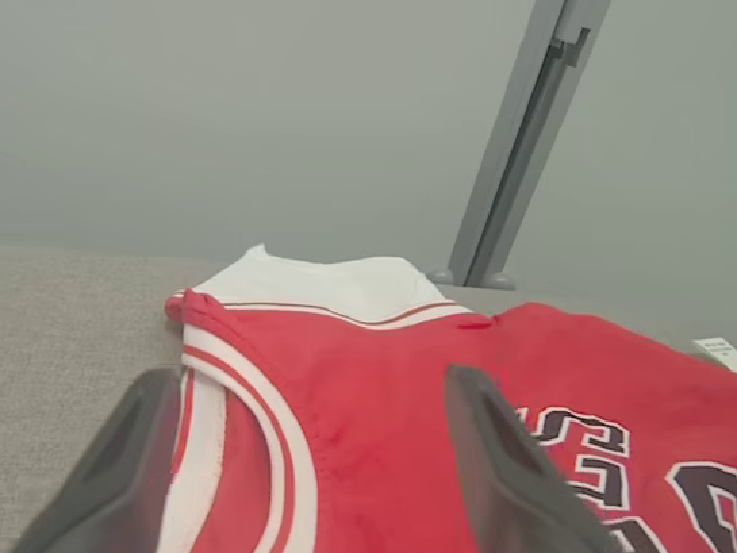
| measured depth of the spot at [189, 27] | 56 centimetres. |
| measured depth of the spot at [26, 267] | 33 centimetres. |
| measured depth of the spot at [106, 486] | 8 centimetres. |
| measured depth of the spot at [618, 0] | 64 centimetres. |
